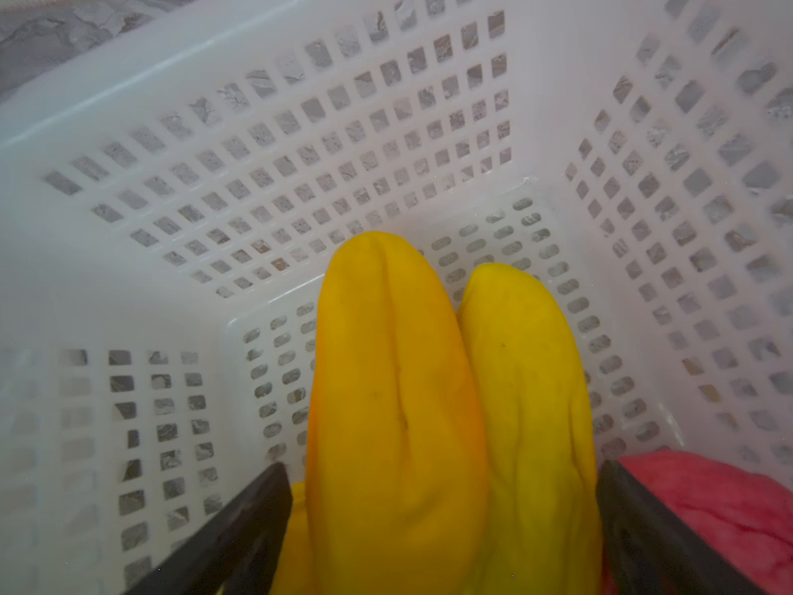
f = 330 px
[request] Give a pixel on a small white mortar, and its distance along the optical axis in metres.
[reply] This photo doesn't show any small white mortar.
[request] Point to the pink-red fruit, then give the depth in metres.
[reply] (733, 515), 0.085 metres
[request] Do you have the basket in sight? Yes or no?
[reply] yes
